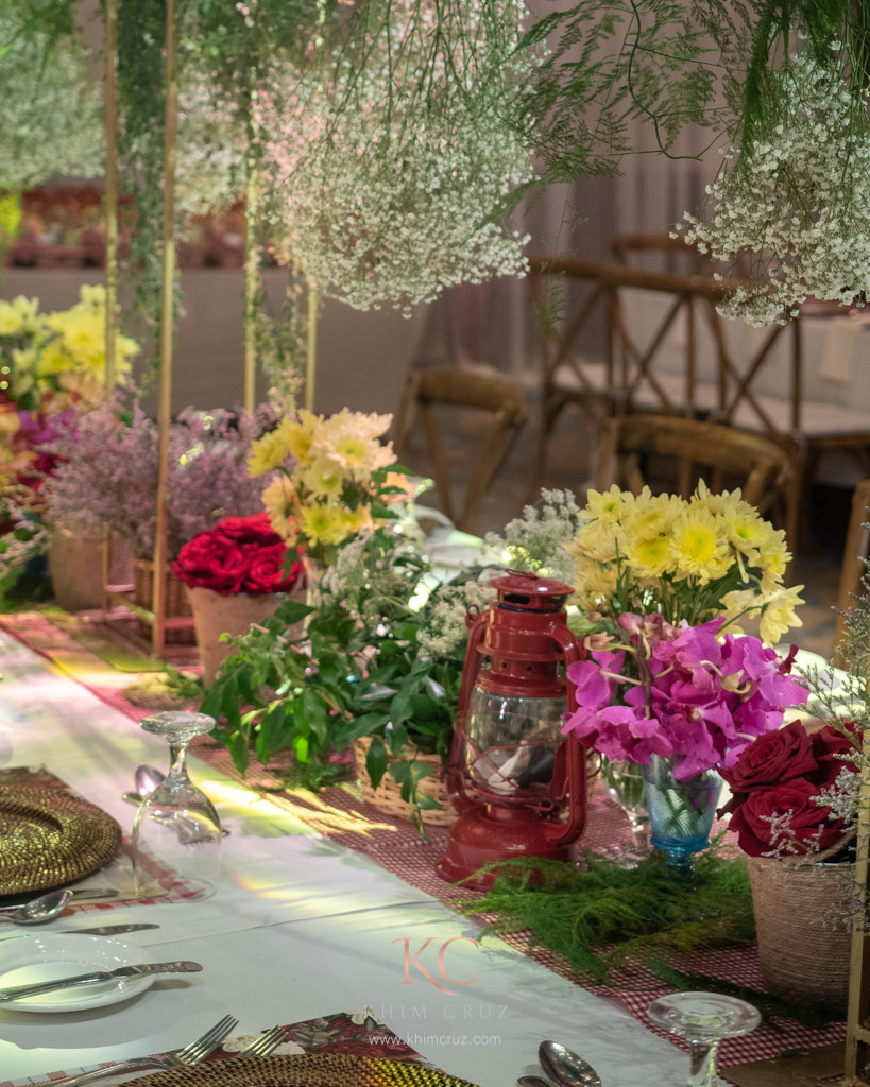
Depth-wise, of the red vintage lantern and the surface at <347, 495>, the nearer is the red vintage lantern.
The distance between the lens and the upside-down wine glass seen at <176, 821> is 1.77 m.
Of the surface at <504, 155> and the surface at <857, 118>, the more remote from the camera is the surface at <504, 155>.
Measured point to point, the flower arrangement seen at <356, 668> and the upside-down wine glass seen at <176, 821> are 0.34 m apart.
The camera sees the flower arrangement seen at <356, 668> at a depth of 2.06 m.
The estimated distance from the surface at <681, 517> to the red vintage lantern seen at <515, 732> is 0.23 m.
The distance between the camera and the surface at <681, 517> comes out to 1.85 m.
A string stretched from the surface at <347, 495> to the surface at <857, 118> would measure 0.81 m.
